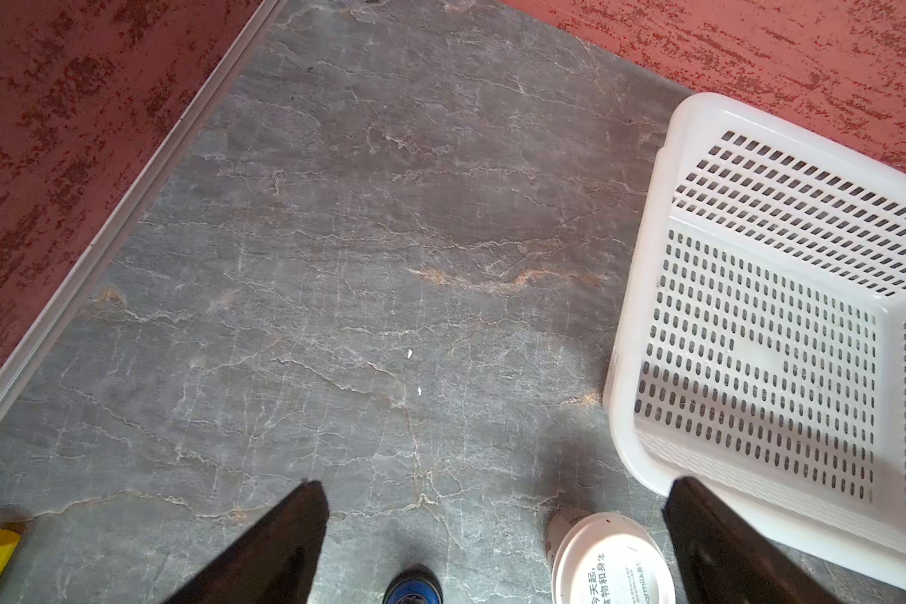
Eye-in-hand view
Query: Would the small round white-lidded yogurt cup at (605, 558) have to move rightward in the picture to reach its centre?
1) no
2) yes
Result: 1)
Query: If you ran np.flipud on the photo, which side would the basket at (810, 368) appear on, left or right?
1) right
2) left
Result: 1)
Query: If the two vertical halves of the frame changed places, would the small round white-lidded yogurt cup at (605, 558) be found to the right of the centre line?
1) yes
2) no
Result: 2)
